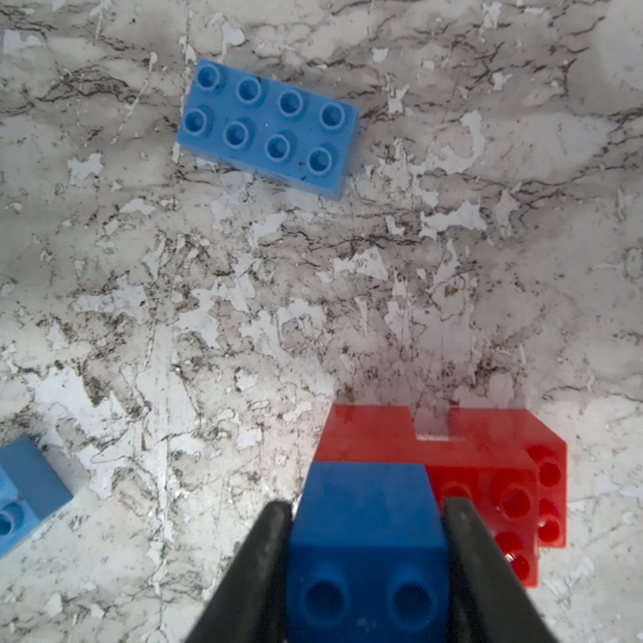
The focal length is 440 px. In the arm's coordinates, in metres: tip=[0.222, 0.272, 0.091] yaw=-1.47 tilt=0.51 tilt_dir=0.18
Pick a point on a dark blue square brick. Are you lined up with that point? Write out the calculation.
Dark blue square brick: at (368, 542)
Where the gripper would land: (358, 531)
Gap right in the image: about 0.003 m
Gap up in the image: about 0.008 m, after correcting for the viewing angle (in raw pixels, the point is below the landing spot)
Image right, in the arm's axes = (cos(yaw), sin(yaw)) = (cos(-1.47), sin(-1.47)) = (0.101, -0.995)
Image up, in the arm's axes = (-sin(yaw), cos(yaw)) = (0.995, 0.101)
Move = gap right * image right + gap up * image up = 0.003 * (0.101, -0.995) + 0.008 * (0.995, 0.101) = (0.008, -0.002) m
Target = tip + move = (0.222, 0.272) + (0.008, -0.002) = (0.230, 0.270) m
Distance to move = sqrt(0.008^2 + (-0.002)^2) = 0.008 m
Lined up (within 0.02 m)? 0.008 < 0.02, so yes
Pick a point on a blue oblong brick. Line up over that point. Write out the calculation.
Blue oblong brick: at (269, 128)
Where the gripper would land: (358, 531)
Gap right in the image: about -0.037 m
Gap up in the image: about 0.106 m
Image right, in the arm's axes = (cos(yaw), sin(yaw)) = (cos(-1.47), sin(-1.47)) = (0.101, -0.995)
Image up, in the arm's axes = (-sin(yaw), cos(yaw)) = (0.995, 0.101)
Move = gap right * image right + gap up * image up = -0.037 * (0.101, -0.995) + 0.106 * (0.995, 0.101) = (0.102, 0.048) m
Target = tip + move = (0.222, 0.272) + (0.102, 0.048) = (0.324, 0.320) m
Distance to move = sqrt(0.102^2 + 0.048^2) = 0.113 m
Lined up before the move (within 0.02 m)? 0.113 >= 0.02, so no
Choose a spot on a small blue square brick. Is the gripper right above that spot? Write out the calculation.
Small blue square brick: at (0, 505)
Where the gripper would land: (358, 531)
Gap right in the image: about -0.140 m
Gap up in the image: about -0.028 m, after correcting for the viewing angle (in raw pixels, the point is above the landing spot)
Image right, in the arm's axes = (cos(yaw), sin(yaw)) = (cos(-1.47), sin(-1.47)) = (0.101, -0.995)
Image up, in the arm's axes = (-sin(yaw), cos(yaw)) = (0.995, 0.101)
Move = gap right * image right + gap up * image up = -0.140 * (0.101, -0.995) + (-0.028) * (0.995, 0.101) = (-0.042, 0.136) m
Target = tip + move = (0.222, 0.272) + (-0.042, 0.136) = (0.180, 0.408) m
Distance to move = sqrt((-0.042)^2 + 0.136^2) = 0.142 m
Lined up (within 0.02 m)? 0.142 >= 0.02, so no
